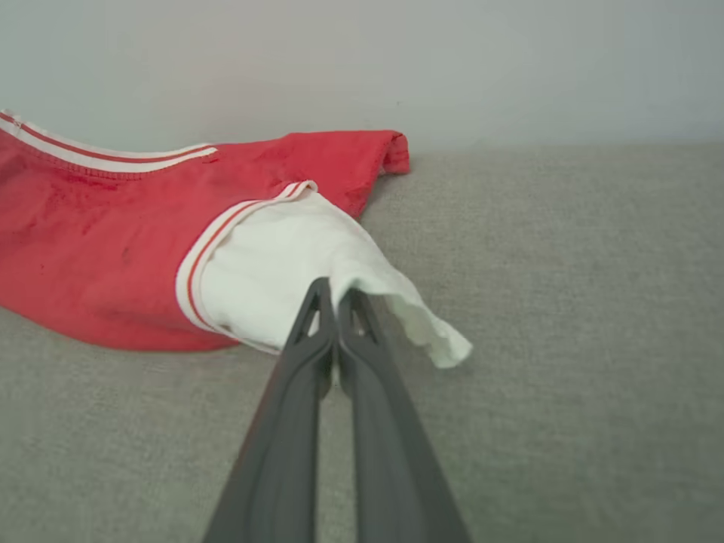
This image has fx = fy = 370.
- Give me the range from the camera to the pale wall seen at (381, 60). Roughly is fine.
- 367 millimetres
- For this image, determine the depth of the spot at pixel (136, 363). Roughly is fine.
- 179 millimetres
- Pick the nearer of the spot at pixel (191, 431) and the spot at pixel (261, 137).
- The spot at pixel (191, 431)
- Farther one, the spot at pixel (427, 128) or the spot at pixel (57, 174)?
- The spot at pixel (427, 128)
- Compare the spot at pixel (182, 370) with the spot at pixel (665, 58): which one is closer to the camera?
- The spot at pixel (182, 370)
